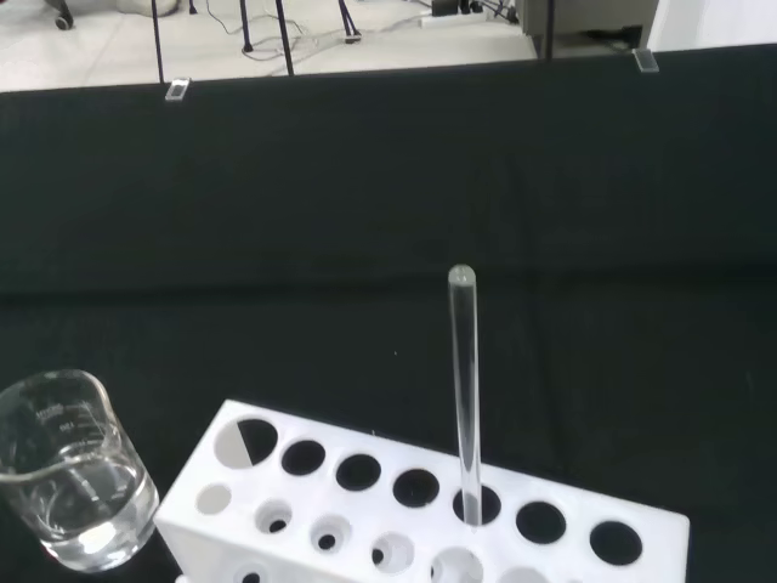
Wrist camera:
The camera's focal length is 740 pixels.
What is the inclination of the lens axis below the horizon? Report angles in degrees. 44°
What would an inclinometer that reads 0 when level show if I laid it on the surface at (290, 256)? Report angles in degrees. 0°
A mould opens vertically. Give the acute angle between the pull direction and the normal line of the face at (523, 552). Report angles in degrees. 1°
